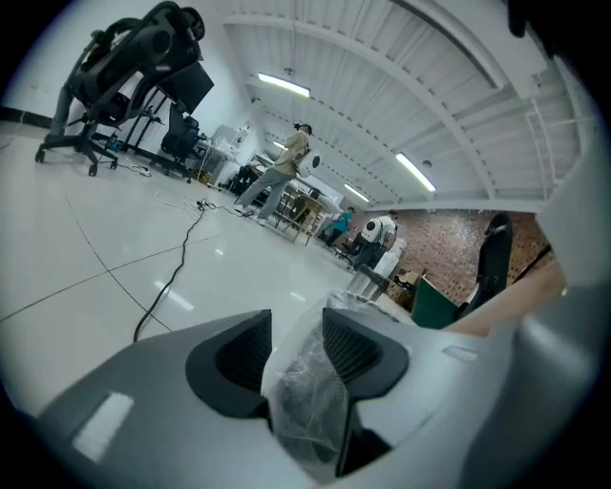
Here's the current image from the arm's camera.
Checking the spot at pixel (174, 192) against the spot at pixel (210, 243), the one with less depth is the spot at pixel (210, 243).
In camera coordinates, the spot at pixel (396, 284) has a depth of 2.6 m.
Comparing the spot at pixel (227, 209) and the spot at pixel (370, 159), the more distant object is the spot at pixel (370, 159).
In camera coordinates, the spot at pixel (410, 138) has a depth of 2.2 m.
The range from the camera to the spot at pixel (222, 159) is 2.8 m.
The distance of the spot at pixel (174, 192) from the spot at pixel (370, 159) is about 4.6 m.
